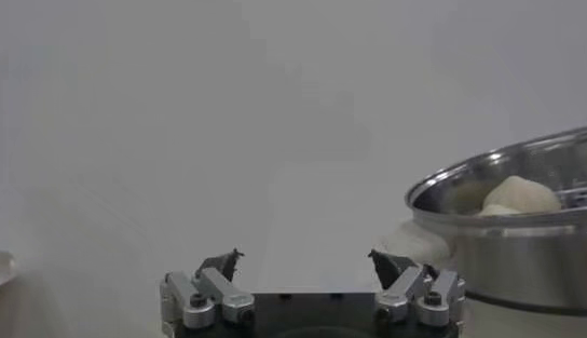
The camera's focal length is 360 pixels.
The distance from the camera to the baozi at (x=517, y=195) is 39.2 cm.
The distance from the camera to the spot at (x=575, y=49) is 68.5 cm.
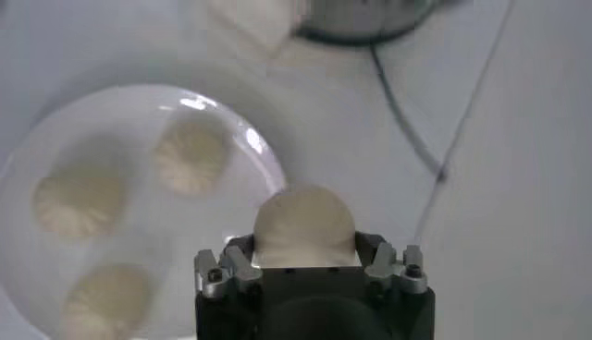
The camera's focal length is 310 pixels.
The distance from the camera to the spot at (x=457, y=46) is 50.0 cm.
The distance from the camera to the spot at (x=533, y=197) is 56.7 cm.
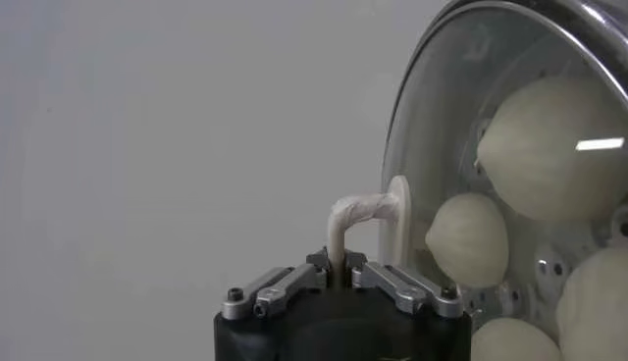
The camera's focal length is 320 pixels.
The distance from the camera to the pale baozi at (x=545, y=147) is 15.9 cm.
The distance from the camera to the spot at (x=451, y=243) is 24.5 cm.
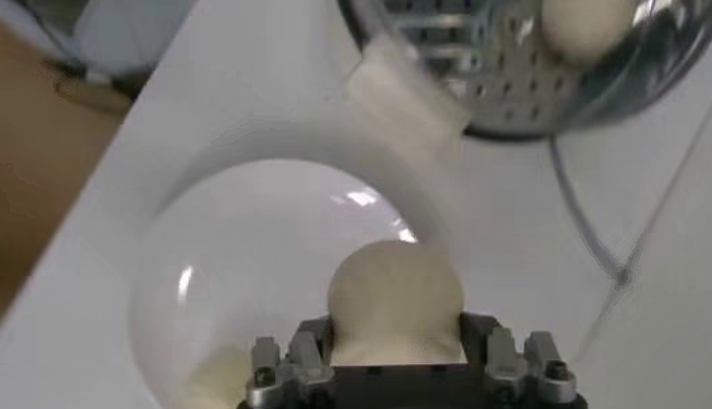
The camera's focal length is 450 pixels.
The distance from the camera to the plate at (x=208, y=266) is 47.8 cm.
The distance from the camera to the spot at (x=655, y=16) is 34.4 cm.
